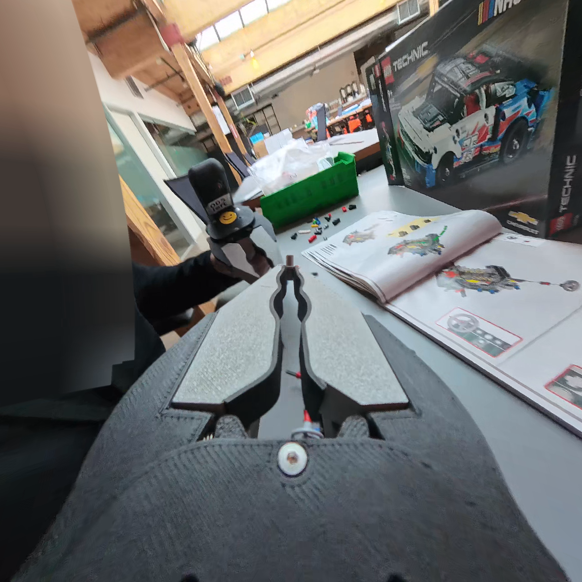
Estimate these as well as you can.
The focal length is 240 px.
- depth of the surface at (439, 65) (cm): 34.1
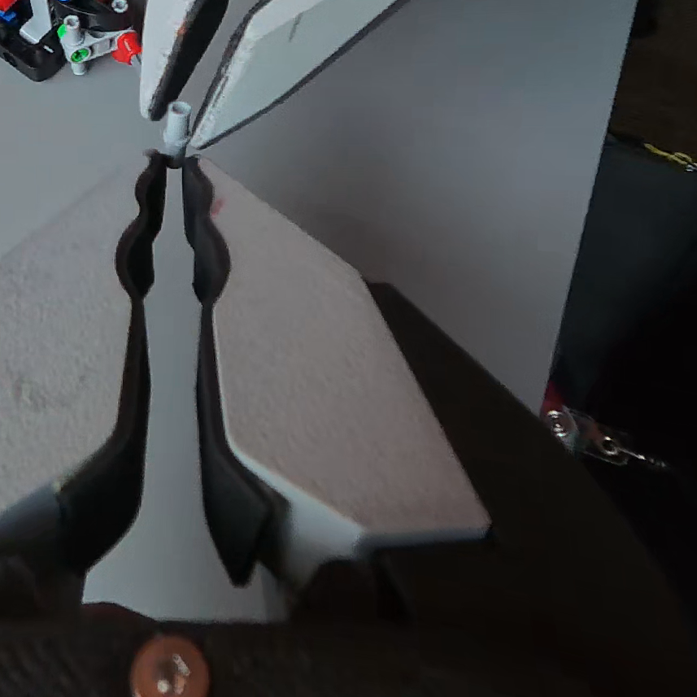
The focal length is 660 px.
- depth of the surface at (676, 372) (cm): 31.1
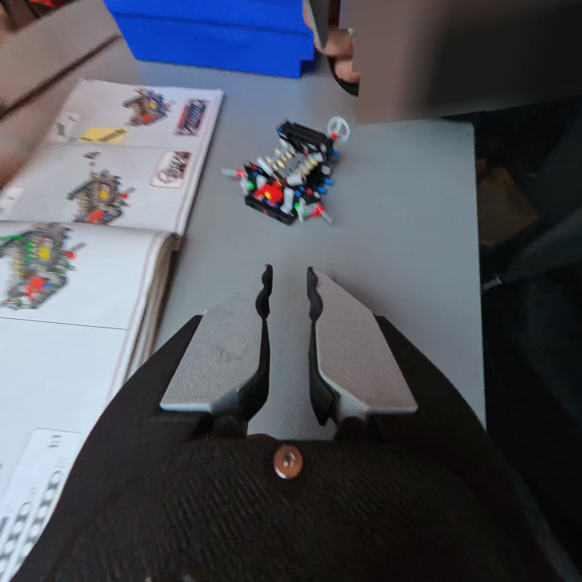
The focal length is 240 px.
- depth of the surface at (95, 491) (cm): 4.9
